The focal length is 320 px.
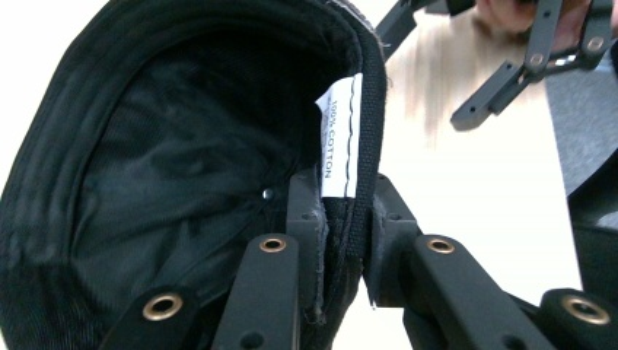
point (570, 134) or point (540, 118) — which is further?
point (570, 134)

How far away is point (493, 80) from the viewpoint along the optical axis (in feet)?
0.56

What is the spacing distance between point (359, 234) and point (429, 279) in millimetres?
25

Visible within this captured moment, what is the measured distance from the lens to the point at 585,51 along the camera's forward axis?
0.15 m

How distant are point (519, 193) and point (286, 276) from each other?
0.20 m

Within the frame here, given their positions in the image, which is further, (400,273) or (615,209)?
(615,209)

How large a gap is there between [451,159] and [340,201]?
0.532ft

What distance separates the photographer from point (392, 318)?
0.576ft

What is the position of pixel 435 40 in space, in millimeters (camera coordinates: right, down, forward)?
(107, -115, 268)

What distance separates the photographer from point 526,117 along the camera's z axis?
0.762 feet

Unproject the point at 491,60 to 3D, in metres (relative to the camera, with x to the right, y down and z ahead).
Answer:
(0.150, -0.094, 0.257)

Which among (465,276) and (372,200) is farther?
(372,200)

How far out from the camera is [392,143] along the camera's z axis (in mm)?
224

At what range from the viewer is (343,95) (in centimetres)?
8.6

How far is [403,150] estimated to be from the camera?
0.22 meters

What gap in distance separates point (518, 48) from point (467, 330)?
293 mm

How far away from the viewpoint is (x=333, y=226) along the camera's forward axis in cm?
8.5

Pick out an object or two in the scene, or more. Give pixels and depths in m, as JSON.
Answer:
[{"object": "white care label", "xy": [338, 137], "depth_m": 0.086}]
